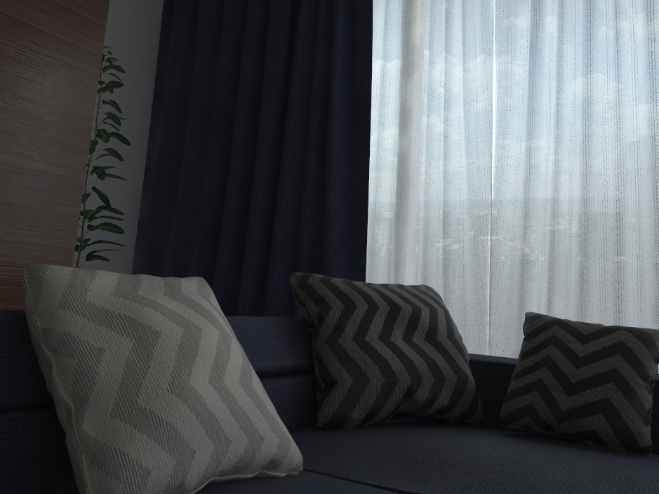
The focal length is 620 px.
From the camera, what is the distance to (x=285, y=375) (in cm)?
184

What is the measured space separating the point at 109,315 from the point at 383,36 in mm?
2477

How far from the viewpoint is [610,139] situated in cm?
254

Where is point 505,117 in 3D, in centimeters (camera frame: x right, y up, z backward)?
(80, 59, -276)

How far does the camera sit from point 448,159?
2855 millimetres

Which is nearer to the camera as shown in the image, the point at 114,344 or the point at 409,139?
the point at 114,344

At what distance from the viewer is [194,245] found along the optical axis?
11.8 feet

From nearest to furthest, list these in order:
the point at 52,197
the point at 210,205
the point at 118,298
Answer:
1. the point at 118,298
2. the point at 52,197
3. the point at 210,205

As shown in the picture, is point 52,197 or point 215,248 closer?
point 52,197

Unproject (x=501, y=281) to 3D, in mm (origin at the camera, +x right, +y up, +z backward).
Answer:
(749, -149, -2727)

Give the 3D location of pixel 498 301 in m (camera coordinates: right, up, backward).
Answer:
(0.73, -0.23, -2.72)

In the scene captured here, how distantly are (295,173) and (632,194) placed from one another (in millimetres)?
1619

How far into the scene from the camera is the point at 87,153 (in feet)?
7.64

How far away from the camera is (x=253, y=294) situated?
10.9ft

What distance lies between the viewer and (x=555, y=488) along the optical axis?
1.27m

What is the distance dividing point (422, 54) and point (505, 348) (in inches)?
58.3

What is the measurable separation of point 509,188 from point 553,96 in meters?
0.45

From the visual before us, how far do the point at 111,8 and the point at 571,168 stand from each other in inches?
110

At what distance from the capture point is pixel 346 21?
10.6 ft

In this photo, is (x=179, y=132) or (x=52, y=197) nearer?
(x=52, y=197)

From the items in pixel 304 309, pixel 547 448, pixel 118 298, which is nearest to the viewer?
pixel 118 298

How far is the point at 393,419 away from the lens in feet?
6.23

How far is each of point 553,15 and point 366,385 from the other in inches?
77.2
